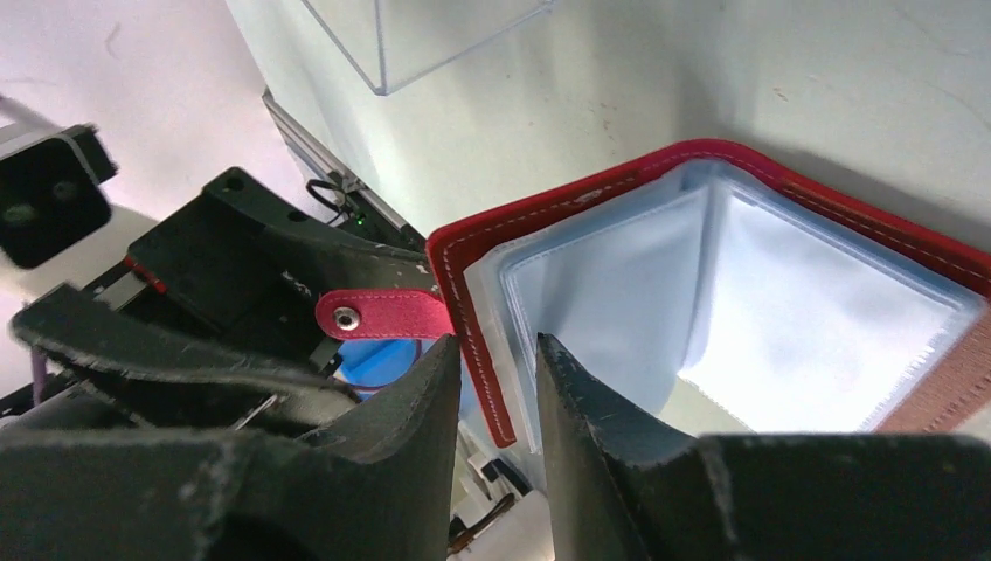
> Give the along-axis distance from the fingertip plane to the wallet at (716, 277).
about 1.8 cm
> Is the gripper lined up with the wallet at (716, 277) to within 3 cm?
no
